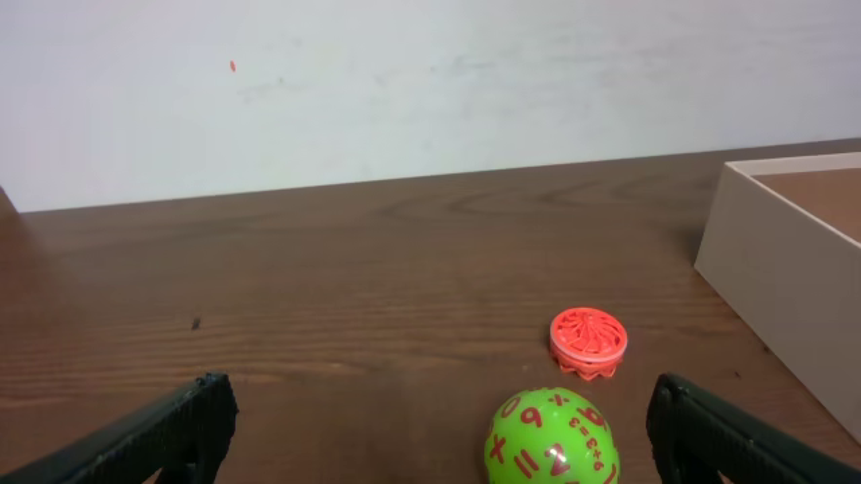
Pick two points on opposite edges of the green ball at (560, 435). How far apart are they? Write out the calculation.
True size ≈ 5.8 cm
Edges: (489, 435), (611, 435)
Size in pixels = 611 − 489 = 122 px
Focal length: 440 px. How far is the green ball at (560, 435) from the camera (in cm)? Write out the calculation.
Depth = focal length × true size / size in pixels = 440 × 5.8 / 122 = 20.9 cm
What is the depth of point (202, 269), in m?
0.45
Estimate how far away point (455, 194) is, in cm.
56.0
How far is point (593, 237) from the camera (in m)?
0.45
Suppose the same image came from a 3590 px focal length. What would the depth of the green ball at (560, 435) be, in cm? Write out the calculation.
Depth = focal length × true size / size in pixels = 3590 × 5.8 / 122 = 170.7 cm
